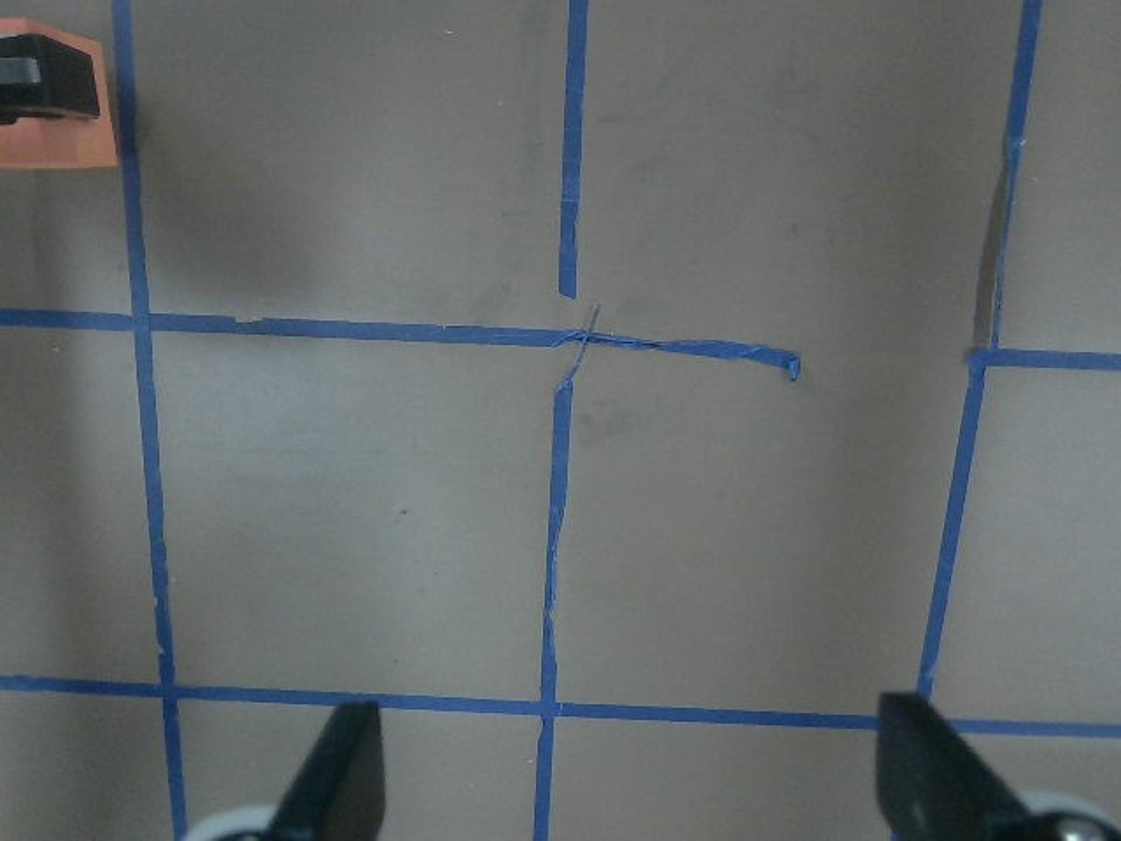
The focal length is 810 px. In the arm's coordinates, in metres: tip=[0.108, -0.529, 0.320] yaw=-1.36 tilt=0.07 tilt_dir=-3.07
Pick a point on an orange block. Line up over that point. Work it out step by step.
Orange block: at (32, 144)
Where the gripper would land: (593, 429)
Gap right in the picture ≈ -0.266 m
Gap up in the picture ≈ 0.156 m
Picture right, in the arm's axes = (cos(yaw), sin(yaw)) = (cos(-1.36), sin(-1.36)) = (0.209, -0.978)
Picture up, in the arm's axes = (-sin(yaw), cos(yaw)) = (0.978, 0.209)
Move = gap right * picture right + gap up * picture up = -0.266 * (0.209, -0.978) + 0.156 * (0.978, 0.209) = (0.097, 0.293) m
New position = tip + move = (0.108, -0.529) + (0.097, 0.293) = (0.205, -0.236) m
Length of the move = sqrt(0.097^2 + 0.293^2) = 0.309 m
Lined up before moving (within 0.02 m)? 0.309 >= 0.02, so no
